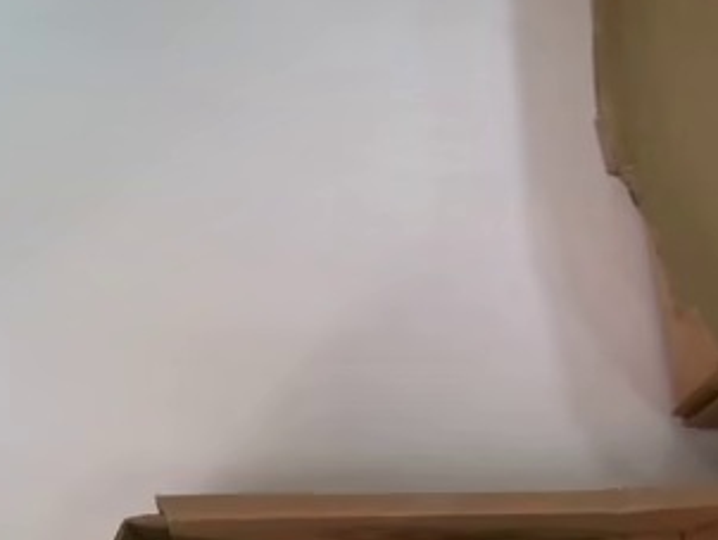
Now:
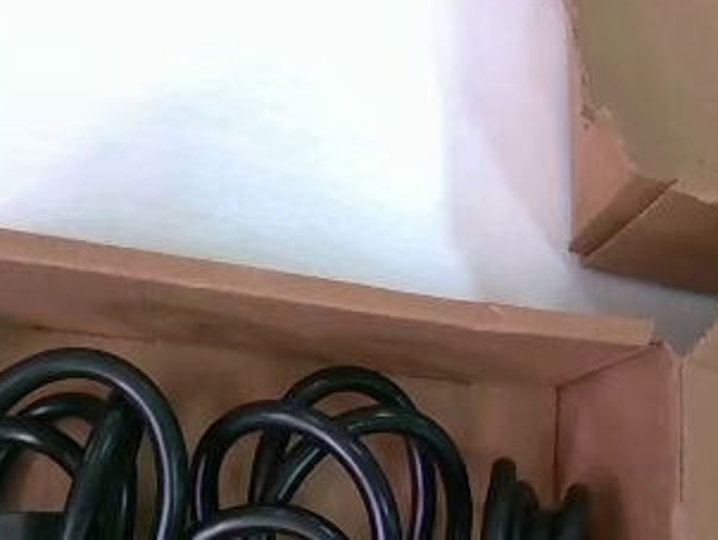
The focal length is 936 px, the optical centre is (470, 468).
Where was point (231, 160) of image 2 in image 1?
[392, 386]
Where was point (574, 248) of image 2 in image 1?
[676, 413]
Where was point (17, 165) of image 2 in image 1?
[233, 418]
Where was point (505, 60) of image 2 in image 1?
[596, 262]
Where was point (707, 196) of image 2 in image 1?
out of view
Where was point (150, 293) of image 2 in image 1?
[365, 522]
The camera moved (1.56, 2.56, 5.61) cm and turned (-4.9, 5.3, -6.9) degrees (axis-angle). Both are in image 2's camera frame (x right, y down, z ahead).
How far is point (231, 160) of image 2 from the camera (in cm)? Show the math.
Match in image 1: (392, 386)
Lens distortion: small
With the camera's turn undone = (392, 386) rotated by (4.9, -5.3, 6.9) degrees = (318, 289)
Parallax in y = 289 - 160 = 129 px
Pixels from centre = 289 - 468 = -179 px
Depth = (focal length * move down - pixels from centre * move ahead) / parallax = (936 * 2.56 - (-179) * 5.61) / 129 = (2396.16 - (-1004.19)) / 129 = 3400.35 / 129 = 26.4 cm
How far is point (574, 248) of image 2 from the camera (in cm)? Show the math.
Match in image 1: (676, 413)
Lens distortion: small
With the camera's turn undone = (676, 413) rotated by (4.9, -5.3, 6.9) degrees = (598, 354)
Parallax in y = 354 - 248 = 106 px
Pixels from centre = 354 - 468 = -114 px
Depth = (focal length * move down - pixels from centre * move ahead) / parallax = (936 * 2.56 - (-114) * 5.61) / 106 = (2396.16 - (-639.54)) / 106 = 3035.7 / 106 = 28.6 cm
